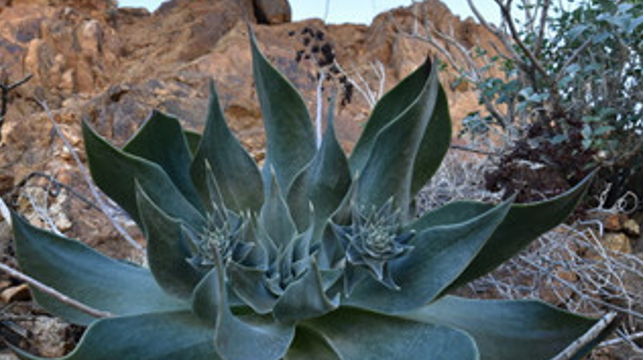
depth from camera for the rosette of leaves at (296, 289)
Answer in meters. 0.489 metres
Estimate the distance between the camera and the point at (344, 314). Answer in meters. 0.530 metres
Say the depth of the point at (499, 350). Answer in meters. 0.504 metres
